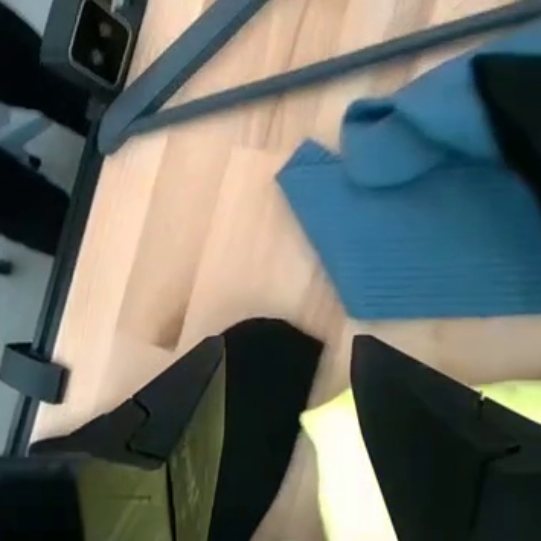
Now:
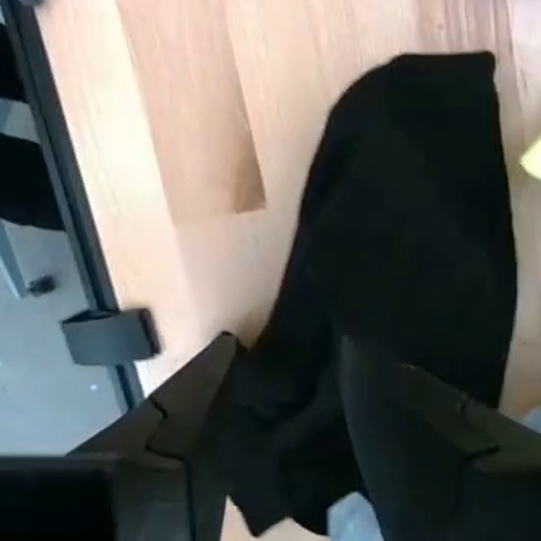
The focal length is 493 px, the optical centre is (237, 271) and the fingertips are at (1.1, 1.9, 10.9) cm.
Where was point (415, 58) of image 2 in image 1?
[286, 326]
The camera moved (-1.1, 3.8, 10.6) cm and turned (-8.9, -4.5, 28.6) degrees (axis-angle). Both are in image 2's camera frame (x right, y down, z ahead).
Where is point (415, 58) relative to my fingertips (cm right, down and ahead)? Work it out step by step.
In image 1: (286, 326)
Lens distortion: small
Corrected for the turn = (286, 326) rotated by (8.9, 4.5, -28.6) degrees = (326, 212)
Disparity in y = 212 - 58 = 154 px
Pixels from centre = 212 - 271 = -59 px
Depth = (focal length * move down - pixels from centre * move ahead) / disparity = (493 * 3.8 - (-59) * 10.6) / 154 = (1873.4 - (-625.4)) / 154 = 2498.8 / 154 = 16.2 cm
Right of the camera = (x - centre x) * depth / focal length = (415 - 237) * 16.2 / 493 = 5.8 cm
Down from the camera = (y - centre y) * depth / focal length = (58 - 271) * 16.2 / 493 = -7.0 cm
Offset = (right, down, depth) - fingertips = (5.8, -7.0, 16.2) - (1.1, 1.9, 10.9) = (4.7, -8.9, 5.3) cm
Between the fingers? no
